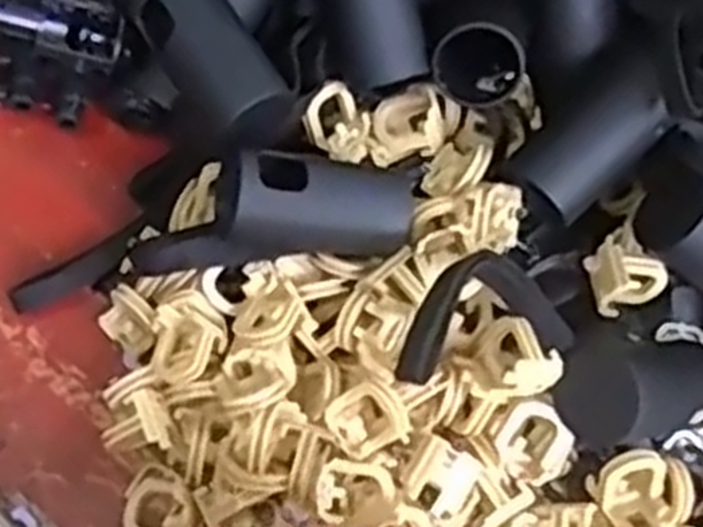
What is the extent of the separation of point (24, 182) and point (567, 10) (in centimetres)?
21.3

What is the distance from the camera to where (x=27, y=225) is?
0.39 meters

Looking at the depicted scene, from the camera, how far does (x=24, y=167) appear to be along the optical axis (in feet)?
1.31

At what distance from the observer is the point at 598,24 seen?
1.234 ft

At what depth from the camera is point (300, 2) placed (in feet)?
1.24

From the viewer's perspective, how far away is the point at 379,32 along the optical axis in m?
0.37

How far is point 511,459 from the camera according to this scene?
0.35 m

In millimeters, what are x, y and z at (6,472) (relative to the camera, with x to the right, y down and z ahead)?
(-119, 72, 349)

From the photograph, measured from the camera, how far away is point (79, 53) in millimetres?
388

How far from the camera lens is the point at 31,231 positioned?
0.39 m

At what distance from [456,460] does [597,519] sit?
0.06 metres

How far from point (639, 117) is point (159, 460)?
201mm

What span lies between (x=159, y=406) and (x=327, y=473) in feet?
0.20

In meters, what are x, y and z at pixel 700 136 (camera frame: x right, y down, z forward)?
(0.121, -0.045, 0.378)

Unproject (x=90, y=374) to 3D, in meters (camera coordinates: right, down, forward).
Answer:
(-0.095, 0.040, 0.370)

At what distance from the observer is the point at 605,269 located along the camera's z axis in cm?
38.4
